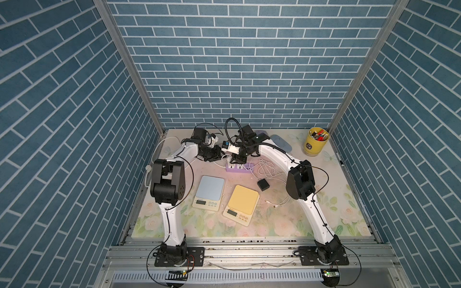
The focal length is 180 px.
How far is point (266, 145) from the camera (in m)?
0.712
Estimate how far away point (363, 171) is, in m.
0.945
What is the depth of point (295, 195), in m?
0.633
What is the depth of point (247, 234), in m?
0.814
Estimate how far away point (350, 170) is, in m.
1.066
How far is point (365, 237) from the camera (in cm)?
82.8
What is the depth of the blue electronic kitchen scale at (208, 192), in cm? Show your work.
Real size ≈ 17.1 cm
Edges: (205, 209), (212, 176)
Apparent size = √((212 − 205)² + (209 − 176)²) = 34 px
Depth = focal length × real size / apparent size = 180 × 17.1 / 34 = 90.5 cm
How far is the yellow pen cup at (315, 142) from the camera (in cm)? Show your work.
Real size ≈ 12.5 cm
Edges: (305, 138), (325, 145)
Apparent size = √((325 − 305)² + (145 − 138)²) = 21 px
Depth = focal length × real size / apparent size = 180 × 12.5 / 21 = 107.1 cm
